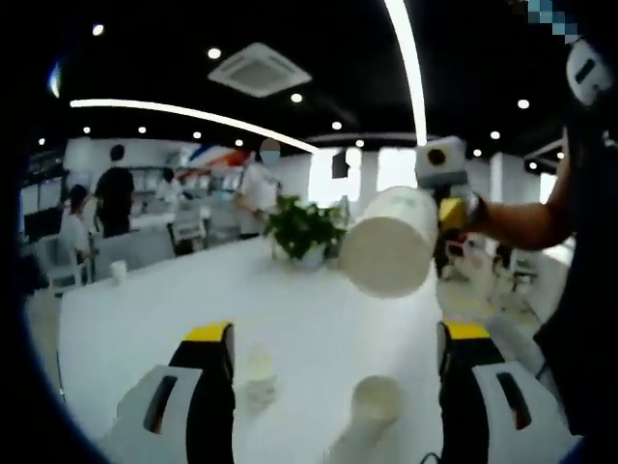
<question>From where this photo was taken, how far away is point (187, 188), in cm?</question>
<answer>It's about 401.4 cm away.</answer>
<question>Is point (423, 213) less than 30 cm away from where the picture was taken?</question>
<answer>yes</answer>
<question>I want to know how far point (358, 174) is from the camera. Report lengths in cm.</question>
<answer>Around 561.2 cm.</answer>
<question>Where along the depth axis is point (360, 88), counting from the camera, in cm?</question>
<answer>I'd say 261.6 cm.</answer>
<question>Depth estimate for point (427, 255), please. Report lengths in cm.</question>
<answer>The depth is 10.5 cm.</answer>
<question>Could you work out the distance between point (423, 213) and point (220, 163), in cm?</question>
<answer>Just about 600.4 cm.</answer>
